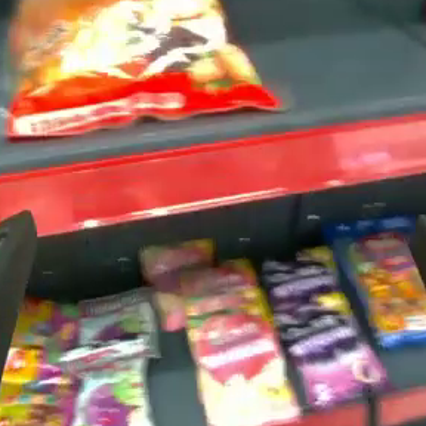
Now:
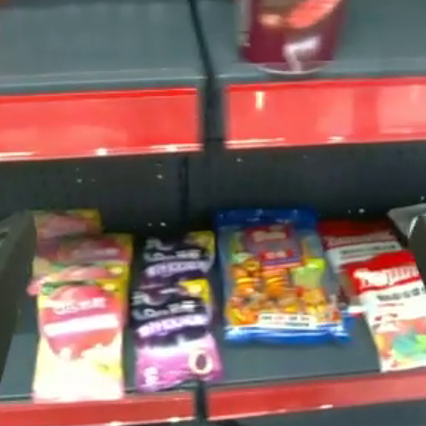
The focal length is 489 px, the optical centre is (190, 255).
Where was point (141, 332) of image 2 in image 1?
[295, 351]
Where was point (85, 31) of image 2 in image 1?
[343, 61]
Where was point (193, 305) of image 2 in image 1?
[332, 319]
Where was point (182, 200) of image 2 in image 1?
[292, 220]
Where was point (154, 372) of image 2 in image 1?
[323, 387]
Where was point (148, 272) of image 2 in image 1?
[278, 293]
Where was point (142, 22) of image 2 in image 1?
[384, 49]
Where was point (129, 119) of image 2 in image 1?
out of view
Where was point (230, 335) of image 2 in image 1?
[385, 341]
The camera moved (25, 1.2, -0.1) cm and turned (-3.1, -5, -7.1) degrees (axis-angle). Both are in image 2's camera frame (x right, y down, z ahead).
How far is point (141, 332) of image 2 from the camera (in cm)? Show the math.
Match in image 1: (295, 351)
Lens distortion: small
With the camera's turn undone = (295, 351) rotated by (3.1, 5, 7.1) degrees = (328, 341)
Parallax in x = 328 − 141 = 187 px
Pixels from centre = 328 − 190 = 138 px
Depth = (focal length × move right − pixels from centre × move ahead) / parallax = (489 × 25 − 138 × (-0.1)) / 187 = (12225 − (-13.8)) / 187 = 12238.8 / 187 = 65.4 cm
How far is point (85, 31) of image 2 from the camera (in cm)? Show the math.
Match in image 1: (343, 61)
Lens distortion: small
With the camera's turn undone = (343, 61) rotated by (3.1, 5, 7.1) degrees = (422, 47)
Parallax in x = 422 − 85 = 337 px
Pixels from centre = 422 − 190 = 232 px
Depth = (focal length × move right − pixels from centre × move ahead) / parallax = (489 × 25 − 232 × (-0.1)) / 337 = (12225 − (-23.2)) / 337 = 12248.2 / 337 = 36.3 cm
